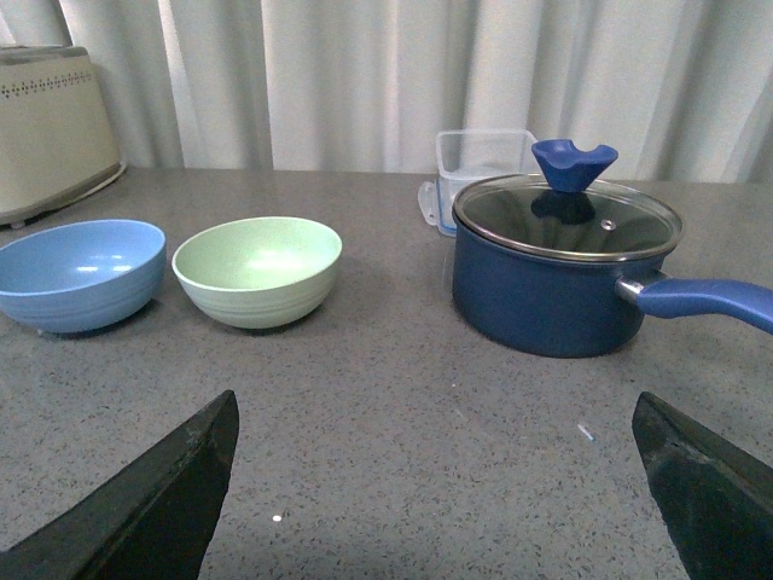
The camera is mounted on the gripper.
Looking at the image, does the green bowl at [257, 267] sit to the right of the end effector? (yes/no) no
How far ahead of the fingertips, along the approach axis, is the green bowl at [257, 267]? 326 mm
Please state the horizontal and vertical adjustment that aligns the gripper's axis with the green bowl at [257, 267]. left by 130 mm, then down by 133 mm
